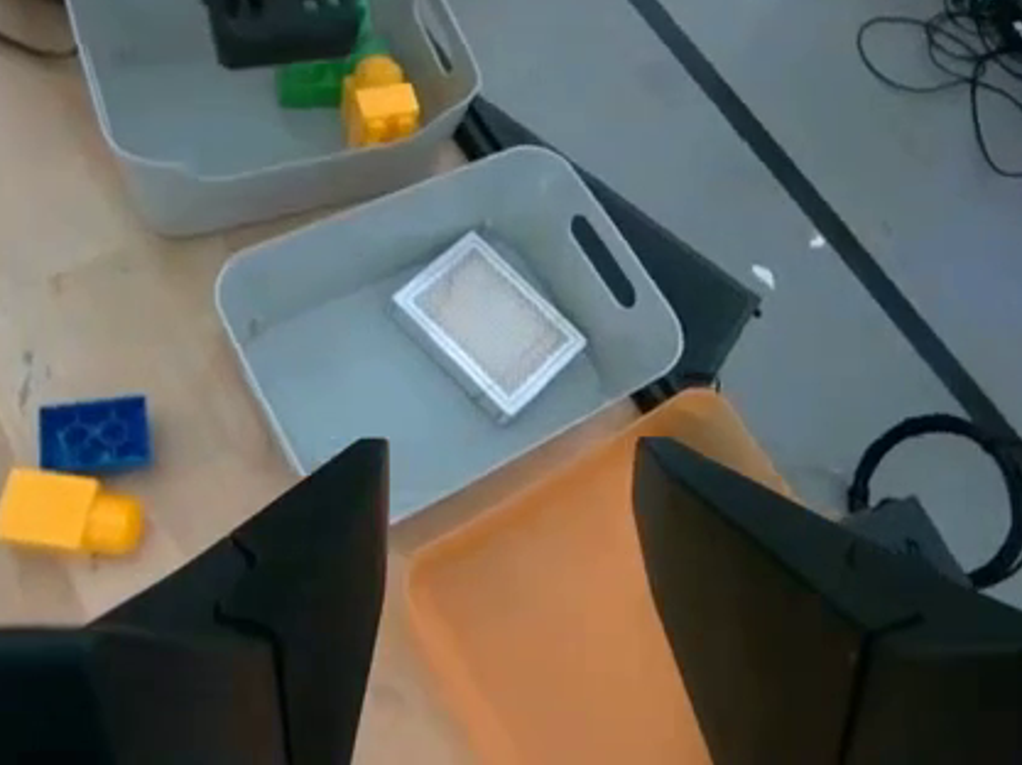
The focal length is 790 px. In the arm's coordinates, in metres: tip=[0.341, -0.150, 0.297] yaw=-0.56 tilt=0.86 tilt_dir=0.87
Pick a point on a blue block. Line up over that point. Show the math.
Blue block: pixel (94, 435)
Spot straight below the gripper: (353, 671)
Error right in the image: about -0.128 m
Error up in the image: about 0.098 m
Image right, in the arm's axes = (cos(yaw), sin(yaw)) = (cos(-0.56), sin(-0.56)) = (0.847, -0.531)
Image up, in the arm's axes = (-sin(yaw), cos(yaw)) = (0.531, 0.847)
Move = error right * image right + error up * image up = -0.128 * (0.847, -0.531) + 0.098 * (0.531, 0.847) = (-0.056, 0.151) m
Goal = tip + move = (0.341, -0.150) + (-0.056, 0.151) = (0.285, 0.001) m
Distance to move = sqrt((-0.056)^2 + 0.151^2) = 0.161 m
Lined up before moving (within 0.02 m)? 0.161 >= 0.02, so no
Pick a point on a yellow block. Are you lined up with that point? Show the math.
Yellow block: pixel (62, 513)
Spot straight below the gripper: (353, 671)
Error right in the image: about -0.131 m
Error up in the image: about 0.058 m
Image right, in the arm's axes = (cos(yaw), sin(yaw)) = (cos(-0.56), sin(-0.56)) = (0.847, -0.531)
Image up, in the arm's axes = (-sin(yaw), cos(yaw)) = (0.531, 0.847)
Move = error right * image right + error up * image up = -0.131 * (0.847, -0.531) + 0.058 * (0.531, 0.847) = (-0.080, 0.119) m
Goal = tip + move = (0.341, -0.150) + (-0.080, 0.119) = (0.261, -0.031) m
Distance to move = sqrt((-0.080)^2 + 0.119^2) = 0.143 m
Lined up (within 0.02 m)? 0.143 >= 0.02, so no
